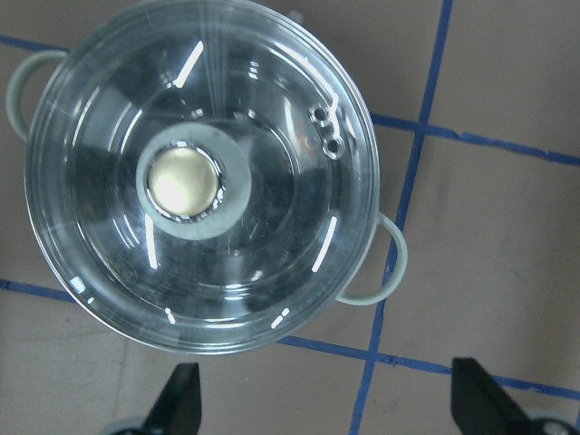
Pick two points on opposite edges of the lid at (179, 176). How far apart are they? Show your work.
True size ≈ 24.1 cm
Opposite edges: (26, 176), (378, 176)
Size in the image = 378 − 26 = 352 px
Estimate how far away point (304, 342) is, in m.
0.435
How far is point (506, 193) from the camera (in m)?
0.427
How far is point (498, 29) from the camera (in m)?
0.415
